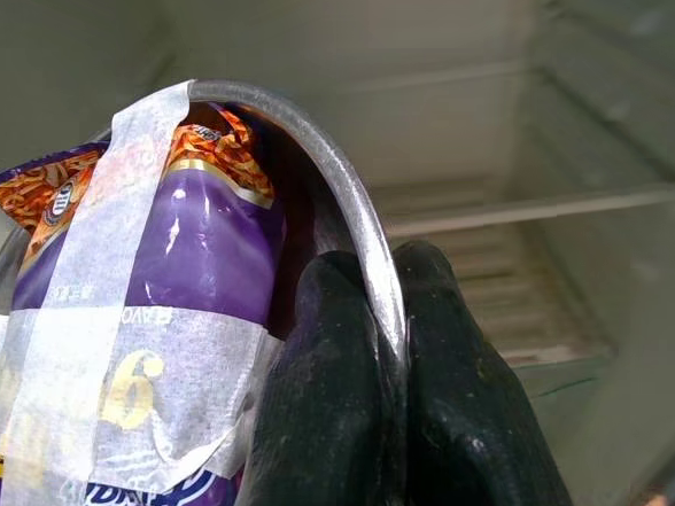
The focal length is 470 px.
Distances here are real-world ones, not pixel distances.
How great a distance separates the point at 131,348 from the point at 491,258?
42.7 cm

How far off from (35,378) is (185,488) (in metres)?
0.044

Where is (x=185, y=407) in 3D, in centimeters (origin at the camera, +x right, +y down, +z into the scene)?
(-3.0, 3.1, 9.2)

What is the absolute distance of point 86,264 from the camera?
108 millimetres

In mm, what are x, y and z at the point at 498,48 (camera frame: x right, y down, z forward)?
(158, -200, 450)

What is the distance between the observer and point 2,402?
107mm

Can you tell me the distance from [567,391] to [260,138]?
40.8 cm

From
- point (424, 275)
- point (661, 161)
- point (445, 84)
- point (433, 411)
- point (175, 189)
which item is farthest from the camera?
point (445, 84)

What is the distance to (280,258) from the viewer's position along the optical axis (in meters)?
0.122

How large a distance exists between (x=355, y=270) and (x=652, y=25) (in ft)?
1.113

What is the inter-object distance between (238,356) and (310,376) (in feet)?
0.137

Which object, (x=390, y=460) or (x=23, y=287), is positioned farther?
(x=23, y=287)

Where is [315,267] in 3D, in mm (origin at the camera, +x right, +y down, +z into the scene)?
(-5, 3, 94)

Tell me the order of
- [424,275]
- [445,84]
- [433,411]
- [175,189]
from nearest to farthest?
1. [433,411]
2. [424,275]
3. [175,189]
4. [445,84]

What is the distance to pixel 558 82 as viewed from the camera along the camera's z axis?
42.4 cm

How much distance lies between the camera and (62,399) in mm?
97

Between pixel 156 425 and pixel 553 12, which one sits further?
pixel 553 12

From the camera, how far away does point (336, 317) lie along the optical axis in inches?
2.78

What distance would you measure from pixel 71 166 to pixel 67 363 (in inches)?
2.48

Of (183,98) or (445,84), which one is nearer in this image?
(183,98)

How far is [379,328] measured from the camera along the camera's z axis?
0.237ft

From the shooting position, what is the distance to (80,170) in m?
0.133

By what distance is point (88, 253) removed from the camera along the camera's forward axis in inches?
4.28
